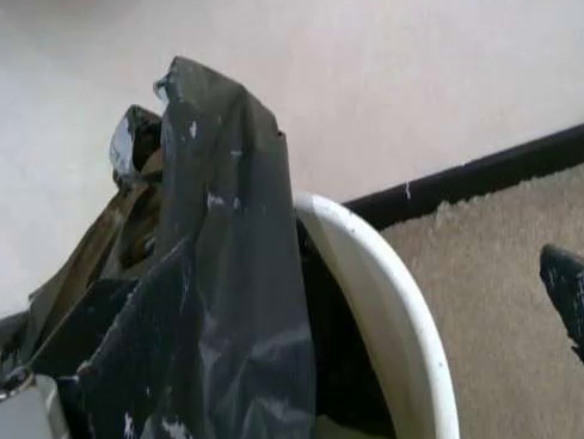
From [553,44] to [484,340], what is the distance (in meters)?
0.261

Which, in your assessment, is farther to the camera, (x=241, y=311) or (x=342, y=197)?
(x=342, y=197)

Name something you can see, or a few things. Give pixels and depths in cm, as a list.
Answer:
- bag [211,346]: 16.4 cm

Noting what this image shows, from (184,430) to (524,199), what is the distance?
507mm

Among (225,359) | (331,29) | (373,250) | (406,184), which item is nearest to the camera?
(225,359)

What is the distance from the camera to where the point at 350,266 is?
10.32 inches

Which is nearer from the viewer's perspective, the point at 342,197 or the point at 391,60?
the point at 391,60

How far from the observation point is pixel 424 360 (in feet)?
0.623

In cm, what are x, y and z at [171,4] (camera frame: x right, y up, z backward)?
(-11.2, 15.0, -37.5)

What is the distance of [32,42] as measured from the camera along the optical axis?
0.394m

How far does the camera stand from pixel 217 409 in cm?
16.0

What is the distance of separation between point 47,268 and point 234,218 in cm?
53.1

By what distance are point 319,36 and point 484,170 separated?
0.269 meters

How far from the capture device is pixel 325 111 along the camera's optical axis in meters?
0.451

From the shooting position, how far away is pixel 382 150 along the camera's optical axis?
0.488m

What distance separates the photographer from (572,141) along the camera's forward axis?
1.567ft

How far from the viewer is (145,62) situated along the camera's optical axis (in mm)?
410

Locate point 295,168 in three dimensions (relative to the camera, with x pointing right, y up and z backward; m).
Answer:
(0.005, 0.049, -0.503)
